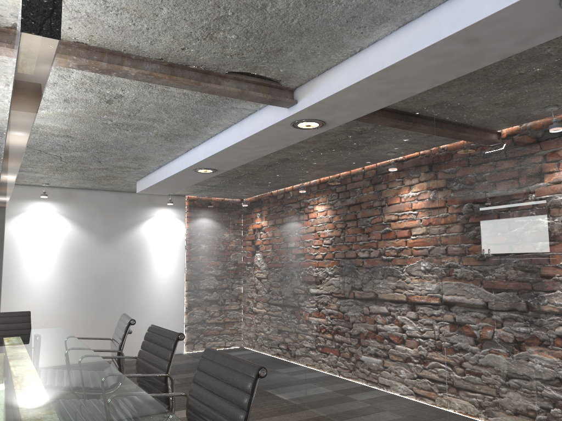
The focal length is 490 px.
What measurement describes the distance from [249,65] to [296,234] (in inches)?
84.3

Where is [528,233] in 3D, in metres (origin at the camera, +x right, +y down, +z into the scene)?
(1.24, 0.11, 2.45)

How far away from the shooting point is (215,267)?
228 inches

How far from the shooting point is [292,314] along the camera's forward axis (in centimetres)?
429

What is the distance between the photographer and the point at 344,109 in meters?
2.66

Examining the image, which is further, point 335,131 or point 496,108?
point 335,131

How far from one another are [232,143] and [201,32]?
4.56 feet

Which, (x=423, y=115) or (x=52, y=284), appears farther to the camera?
(x=52, y=284)

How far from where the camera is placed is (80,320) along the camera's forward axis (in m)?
5.95

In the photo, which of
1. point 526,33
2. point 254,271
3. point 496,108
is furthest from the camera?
point 254,271

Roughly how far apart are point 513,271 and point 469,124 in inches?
33.9

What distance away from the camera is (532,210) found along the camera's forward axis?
244 cm

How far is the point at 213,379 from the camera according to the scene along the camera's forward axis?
1830 mm

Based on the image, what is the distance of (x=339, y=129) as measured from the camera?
3.54 meters

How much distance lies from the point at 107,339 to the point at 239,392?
2.19m

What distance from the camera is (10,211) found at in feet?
18.6

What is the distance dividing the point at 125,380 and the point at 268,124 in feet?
5.47

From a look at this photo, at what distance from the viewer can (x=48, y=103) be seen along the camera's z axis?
2915 mm

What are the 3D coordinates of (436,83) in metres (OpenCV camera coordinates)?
(0.73, -0.60, 2.28)

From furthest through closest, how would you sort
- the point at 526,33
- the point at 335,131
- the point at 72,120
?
the point at 335,131, the point at 72,120, the point at 526,33

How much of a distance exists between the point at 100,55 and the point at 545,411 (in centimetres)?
267

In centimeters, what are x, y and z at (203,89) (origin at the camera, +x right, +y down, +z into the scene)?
(-39, -61, 246)

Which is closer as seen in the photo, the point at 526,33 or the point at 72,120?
the point at 526,33
